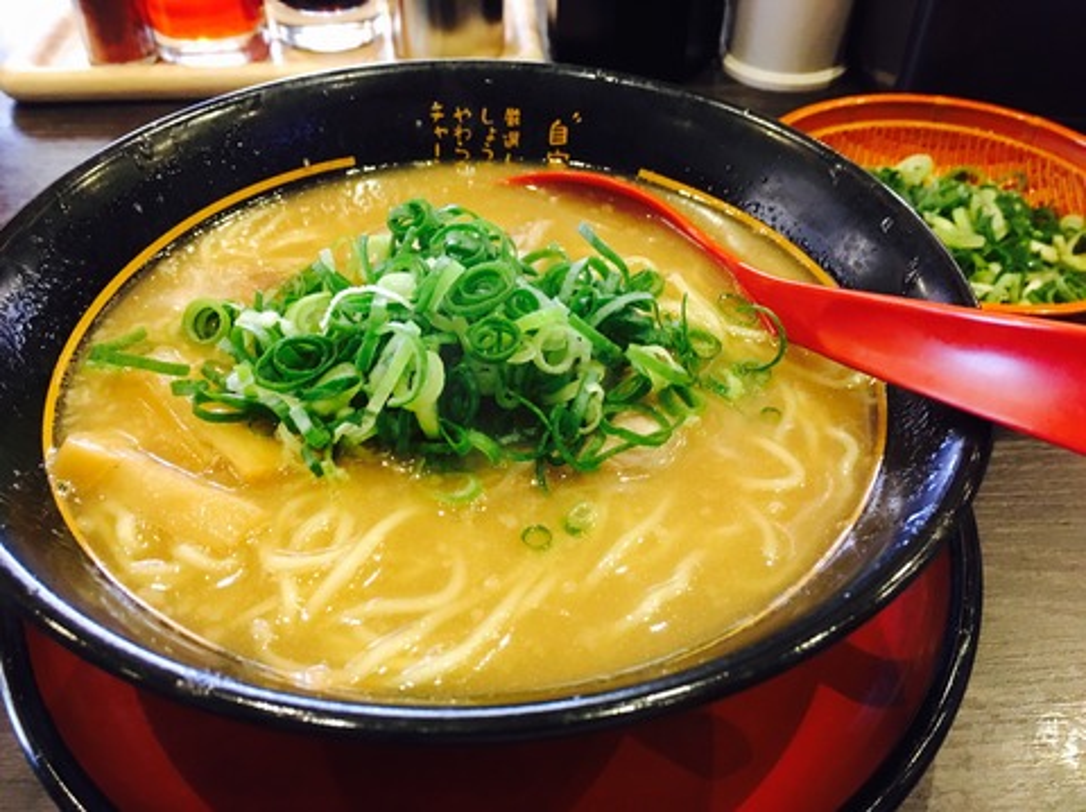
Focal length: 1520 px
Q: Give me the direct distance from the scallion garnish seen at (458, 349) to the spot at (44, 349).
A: ~8.5 centimeters
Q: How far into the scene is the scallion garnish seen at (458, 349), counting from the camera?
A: ~30.1 centimeters
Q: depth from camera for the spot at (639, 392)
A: ~30.9 centimeters
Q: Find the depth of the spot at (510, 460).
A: ~29.8 centimeters
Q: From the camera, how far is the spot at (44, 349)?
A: ~30.7 centimeters
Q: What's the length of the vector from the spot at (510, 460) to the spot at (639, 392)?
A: ~3.2 centimeters
